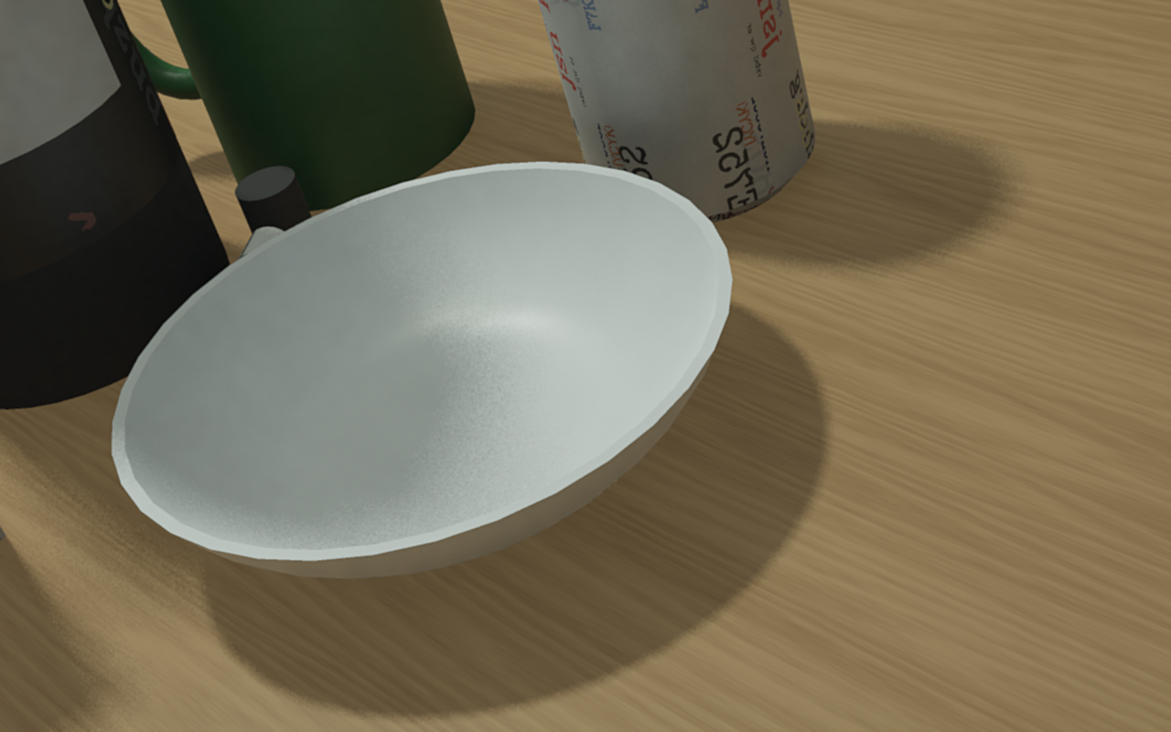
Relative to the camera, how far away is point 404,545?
1.173 ft

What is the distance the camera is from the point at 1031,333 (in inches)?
16.36

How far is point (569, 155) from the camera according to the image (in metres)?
0.534

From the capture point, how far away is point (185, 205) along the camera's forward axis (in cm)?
50.3

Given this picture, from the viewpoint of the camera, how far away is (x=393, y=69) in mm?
528

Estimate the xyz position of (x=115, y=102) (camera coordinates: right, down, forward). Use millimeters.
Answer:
(-121, -68, 474)

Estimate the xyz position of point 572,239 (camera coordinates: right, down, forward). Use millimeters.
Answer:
(-3, -32, 460)

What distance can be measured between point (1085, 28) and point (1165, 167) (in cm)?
7.9

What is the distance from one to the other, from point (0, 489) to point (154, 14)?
28.7 cm

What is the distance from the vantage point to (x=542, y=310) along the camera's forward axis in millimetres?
459

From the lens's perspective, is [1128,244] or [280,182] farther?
[280,182]

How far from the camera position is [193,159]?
59.4cm

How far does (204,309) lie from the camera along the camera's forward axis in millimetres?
454

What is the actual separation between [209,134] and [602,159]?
180 millimetres

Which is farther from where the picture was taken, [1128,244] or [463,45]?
[463,45]

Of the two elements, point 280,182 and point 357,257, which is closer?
point 357,257

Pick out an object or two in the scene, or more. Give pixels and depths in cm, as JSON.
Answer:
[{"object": "bowl", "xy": [424, 371], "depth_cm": 45.7}]
